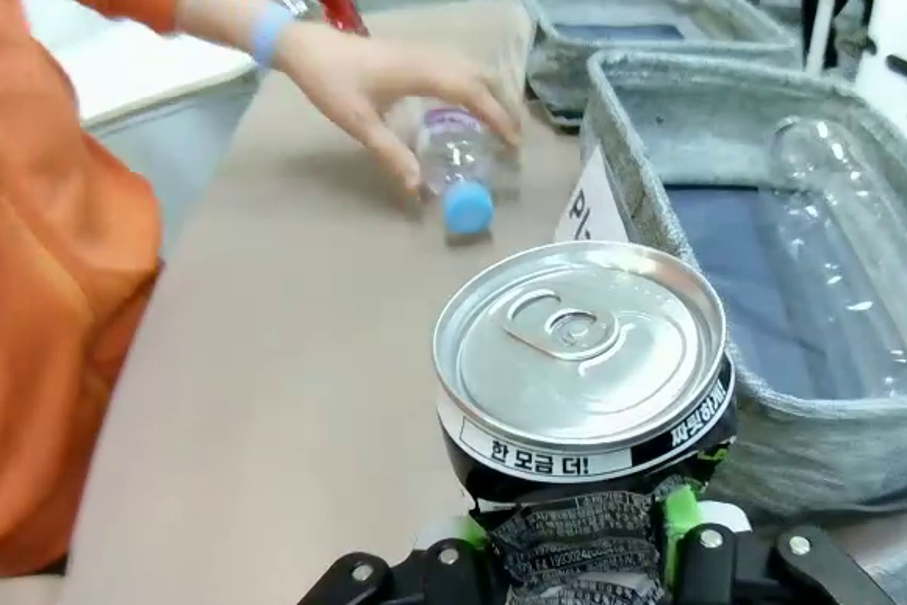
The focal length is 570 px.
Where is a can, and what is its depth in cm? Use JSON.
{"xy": [585, 369], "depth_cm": 10.5}
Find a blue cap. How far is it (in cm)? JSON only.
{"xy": [468, 205], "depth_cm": 35.0}
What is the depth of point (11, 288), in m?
0.26
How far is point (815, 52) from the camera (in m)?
1.53
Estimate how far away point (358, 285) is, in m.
0.36
